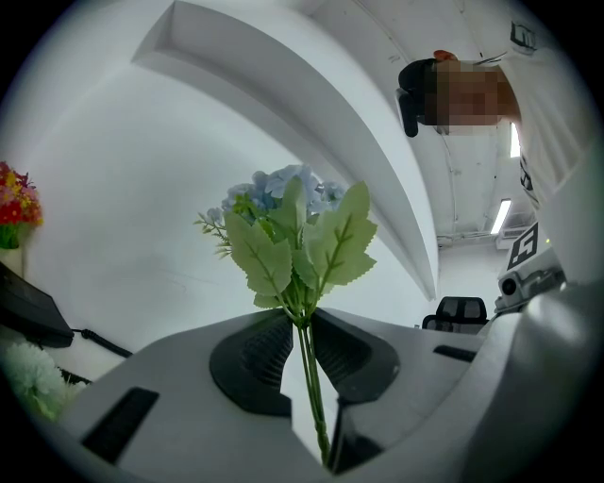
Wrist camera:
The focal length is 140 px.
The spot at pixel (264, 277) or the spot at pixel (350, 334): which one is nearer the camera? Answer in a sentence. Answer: The spot at pixel (350, 334) is closer.
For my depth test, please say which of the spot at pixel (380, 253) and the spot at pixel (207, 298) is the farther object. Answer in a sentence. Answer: The spot at pixel (380, 253) is more distant.
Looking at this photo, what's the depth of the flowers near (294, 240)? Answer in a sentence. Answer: It's roughly 10.6 cm from the lens.
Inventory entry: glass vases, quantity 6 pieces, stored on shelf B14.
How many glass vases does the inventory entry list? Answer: 6 pieces
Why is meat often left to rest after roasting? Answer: Resting lets the juices settle back into the meat, so it stays moist when cut.
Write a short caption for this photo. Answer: Artificial flowers held by a robot gripper
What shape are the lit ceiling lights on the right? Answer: Long, thin strips
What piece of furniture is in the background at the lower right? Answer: A black office chair
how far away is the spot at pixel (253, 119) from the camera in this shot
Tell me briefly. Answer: 30.7 cm or so.
